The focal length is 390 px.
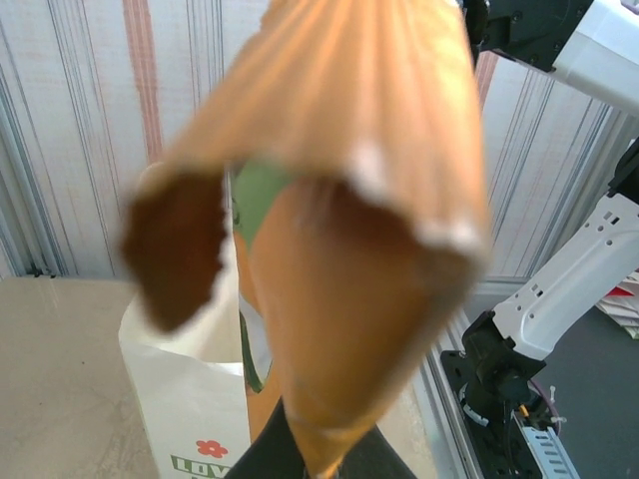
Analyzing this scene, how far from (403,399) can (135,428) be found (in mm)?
359

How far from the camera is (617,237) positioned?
382mm

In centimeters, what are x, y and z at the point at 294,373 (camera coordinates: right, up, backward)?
(-0.3, -2.1, -6.1)

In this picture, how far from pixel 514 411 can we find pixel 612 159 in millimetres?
482

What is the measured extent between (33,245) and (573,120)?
1.00 meters

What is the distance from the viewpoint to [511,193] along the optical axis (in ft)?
2.36

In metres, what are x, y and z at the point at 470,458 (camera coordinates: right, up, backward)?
(0.196, -0.280, -0.487)

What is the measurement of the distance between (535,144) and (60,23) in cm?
77.4

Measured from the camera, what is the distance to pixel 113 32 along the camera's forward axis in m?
0.56

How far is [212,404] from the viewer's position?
28.8cm

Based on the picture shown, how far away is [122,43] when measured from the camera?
1.878ft

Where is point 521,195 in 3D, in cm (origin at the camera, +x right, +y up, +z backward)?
(38.5, 7.8, -72.3)

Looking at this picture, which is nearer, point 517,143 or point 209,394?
point 209,394

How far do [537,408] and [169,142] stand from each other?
0.70 metres

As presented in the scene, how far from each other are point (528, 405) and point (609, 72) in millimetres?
460

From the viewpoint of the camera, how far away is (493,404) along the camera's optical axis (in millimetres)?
502

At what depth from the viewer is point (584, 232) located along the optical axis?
0.41m

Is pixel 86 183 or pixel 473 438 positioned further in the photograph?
pixel 86 183

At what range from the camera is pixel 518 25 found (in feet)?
0.90

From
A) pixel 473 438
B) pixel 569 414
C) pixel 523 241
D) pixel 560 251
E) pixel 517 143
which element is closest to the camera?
pixel 560 251

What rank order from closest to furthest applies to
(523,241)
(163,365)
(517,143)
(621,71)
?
(163,365), (621,71), (517,143), (523,241)

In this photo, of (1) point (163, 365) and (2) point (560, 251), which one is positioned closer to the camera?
(1) point (163, 365)

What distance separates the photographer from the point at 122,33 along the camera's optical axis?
56.5 centimetres
